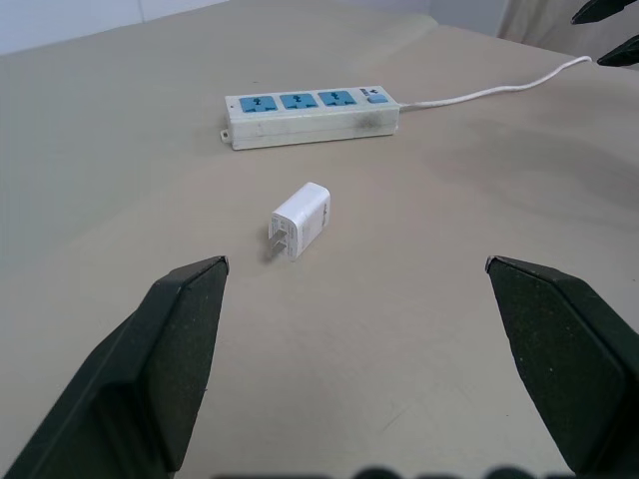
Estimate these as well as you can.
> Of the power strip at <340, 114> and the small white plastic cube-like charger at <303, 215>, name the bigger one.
power strip
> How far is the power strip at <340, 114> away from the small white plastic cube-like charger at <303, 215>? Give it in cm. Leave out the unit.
16.1
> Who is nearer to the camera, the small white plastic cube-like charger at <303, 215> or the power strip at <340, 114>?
small white plastic cube-like charger
